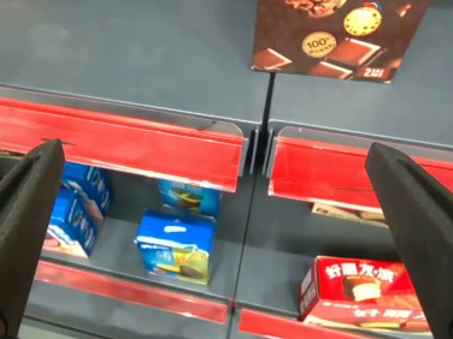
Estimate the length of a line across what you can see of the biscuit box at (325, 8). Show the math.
Actual size ≈ 9.1 cm
Edges: (256, 4), (423, 16)
Apparent size = √((423 − 256)² + (16 − 4)²) = 167 px
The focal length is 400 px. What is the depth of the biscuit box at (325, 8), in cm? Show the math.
Distance = focal length × actual size / apparent size = 400 × 9.1 / 167 = 21.8 cm
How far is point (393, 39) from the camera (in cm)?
22.8
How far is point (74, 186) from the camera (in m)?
0.568
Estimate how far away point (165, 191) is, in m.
0.634
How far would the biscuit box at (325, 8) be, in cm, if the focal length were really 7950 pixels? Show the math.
Distance = focal length × actual size / apparent size = 7950 × 9.1 / 167 = 433.2 cm
